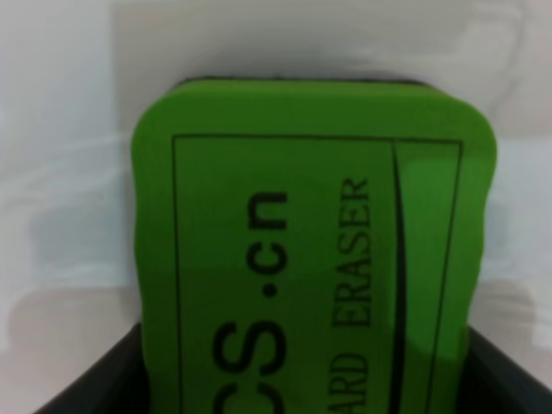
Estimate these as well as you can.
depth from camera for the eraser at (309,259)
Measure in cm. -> 8.7 cm.
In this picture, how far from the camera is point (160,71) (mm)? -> 103 mm.
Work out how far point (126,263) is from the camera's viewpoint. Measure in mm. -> 119 mm.
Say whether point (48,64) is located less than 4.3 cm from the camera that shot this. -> No.
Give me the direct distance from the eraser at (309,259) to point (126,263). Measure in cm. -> 4.8 cm.
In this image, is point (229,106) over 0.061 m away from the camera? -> Yes.
